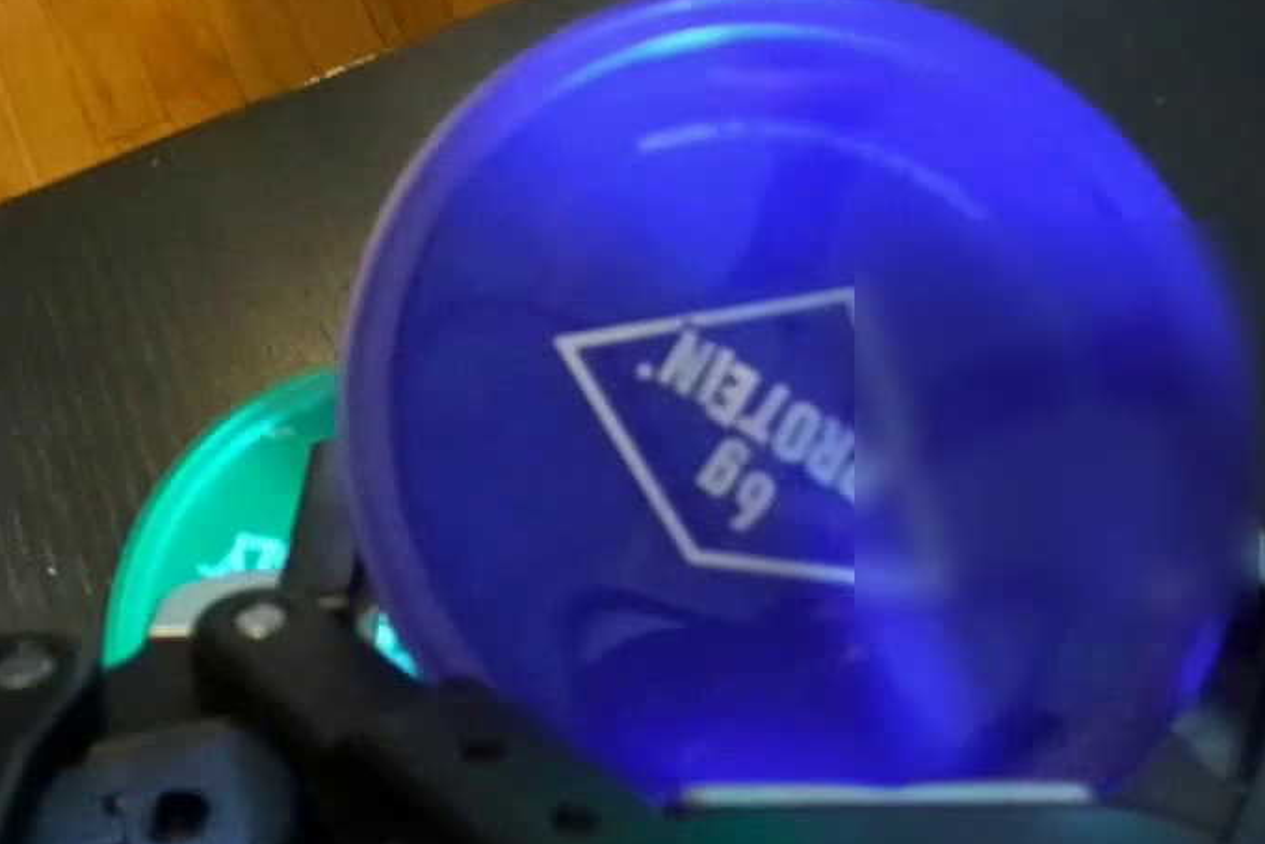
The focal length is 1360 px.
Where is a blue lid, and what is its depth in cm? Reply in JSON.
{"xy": [794, 402], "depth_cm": 14.4}
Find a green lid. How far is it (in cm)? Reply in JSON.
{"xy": [216, 519], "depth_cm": 20.1}
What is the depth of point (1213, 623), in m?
0.130
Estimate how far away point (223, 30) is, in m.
1.116
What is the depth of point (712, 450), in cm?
14.3
